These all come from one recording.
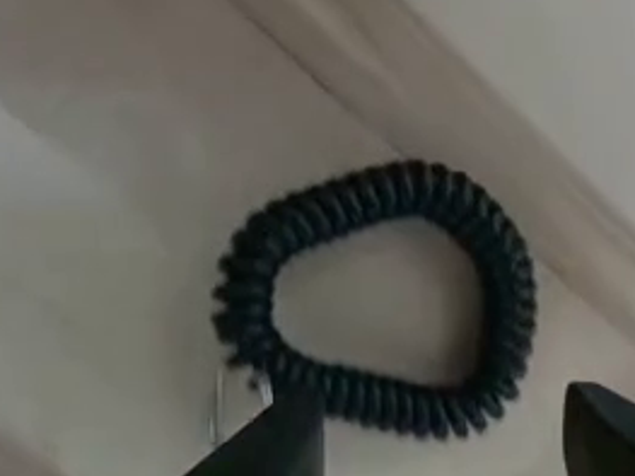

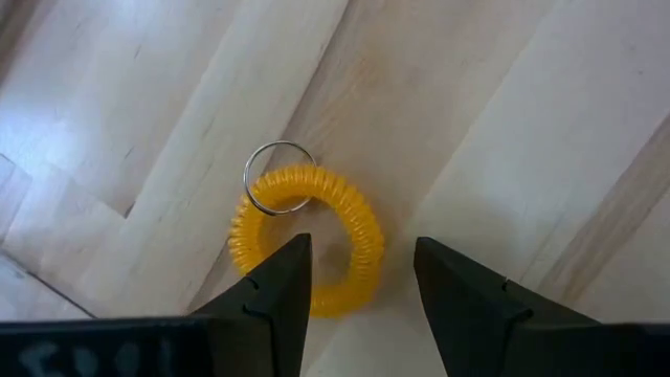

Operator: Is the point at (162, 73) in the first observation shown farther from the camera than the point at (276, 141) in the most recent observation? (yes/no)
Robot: yes
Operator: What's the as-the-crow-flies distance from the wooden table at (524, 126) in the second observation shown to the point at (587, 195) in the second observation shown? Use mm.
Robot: approximately 26 mm
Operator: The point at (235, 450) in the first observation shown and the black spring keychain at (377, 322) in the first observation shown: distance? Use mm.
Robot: approximately 70 mm
